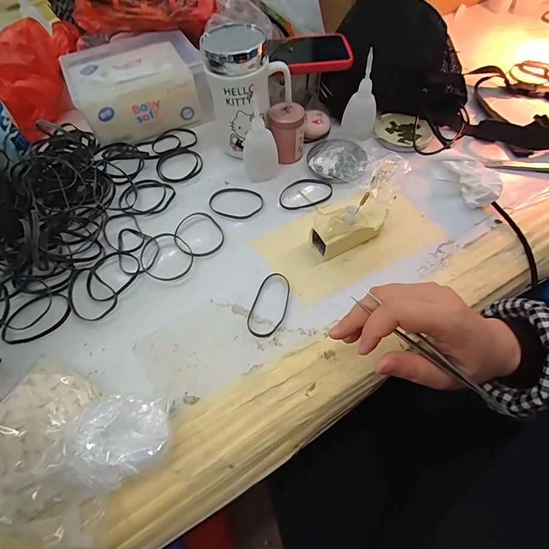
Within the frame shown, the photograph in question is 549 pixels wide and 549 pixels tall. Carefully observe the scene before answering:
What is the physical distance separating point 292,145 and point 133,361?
1.052ft

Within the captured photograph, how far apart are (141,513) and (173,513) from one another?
2.4 centimetres

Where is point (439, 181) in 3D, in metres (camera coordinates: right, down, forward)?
(0.213, -0.120, 0.436)

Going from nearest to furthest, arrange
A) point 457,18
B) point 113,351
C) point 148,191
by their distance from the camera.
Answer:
point 113,351 < point 148,191 < point 457,18

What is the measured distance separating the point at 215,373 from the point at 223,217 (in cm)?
19.2

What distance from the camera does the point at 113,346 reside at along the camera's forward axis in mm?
338

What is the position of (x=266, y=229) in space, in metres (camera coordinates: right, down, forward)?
(-0.009, -0.054, 0.408)

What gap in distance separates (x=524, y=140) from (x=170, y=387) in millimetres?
535

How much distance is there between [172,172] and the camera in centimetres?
46.9

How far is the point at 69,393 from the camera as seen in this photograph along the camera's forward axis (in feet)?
0.931

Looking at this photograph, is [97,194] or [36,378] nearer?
[36,378]

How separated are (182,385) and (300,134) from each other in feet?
1.089

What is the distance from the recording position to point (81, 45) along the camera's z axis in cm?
53.2

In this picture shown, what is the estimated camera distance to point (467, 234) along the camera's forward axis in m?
0.391

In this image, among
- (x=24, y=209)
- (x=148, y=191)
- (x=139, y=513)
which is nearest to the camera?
(x=139, y=513)

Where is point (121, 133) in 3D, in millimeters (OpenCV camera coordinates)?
(-217, -201, 479)

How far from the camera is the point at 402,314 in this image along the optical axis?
0.740 feet

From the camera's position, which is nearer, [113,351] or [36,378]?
[36,378]

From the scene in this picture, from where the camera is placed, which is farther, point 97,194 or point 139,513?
point 97,194

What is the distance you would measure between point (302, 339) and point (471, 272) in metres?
0.196

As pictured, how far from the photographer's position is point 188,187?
450mm

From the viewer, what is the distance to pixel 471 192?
0.404 metres

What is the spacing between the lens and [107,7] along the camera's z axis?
1.599ft
